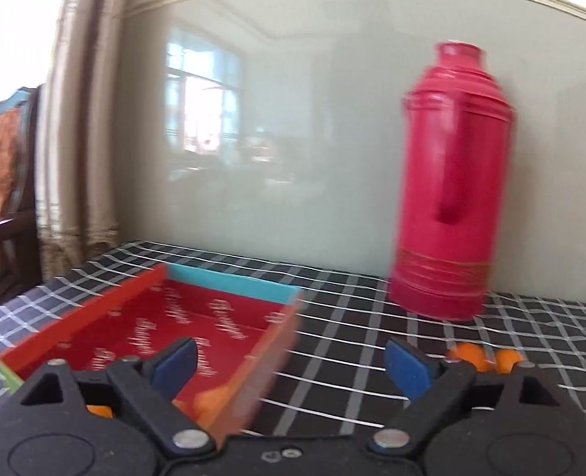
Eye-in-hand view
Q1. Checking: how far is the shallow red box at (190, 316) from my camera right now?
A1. The shallow red box at (190, 316) sits about 36.7 cm away.

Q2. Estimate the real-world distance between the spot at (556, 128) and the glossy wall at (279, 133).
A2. They're about 48.0 cm apart.

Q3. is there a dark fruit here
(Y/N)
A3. N

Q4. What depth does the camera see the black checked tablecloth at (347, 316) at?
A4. Around 39.9 cm.

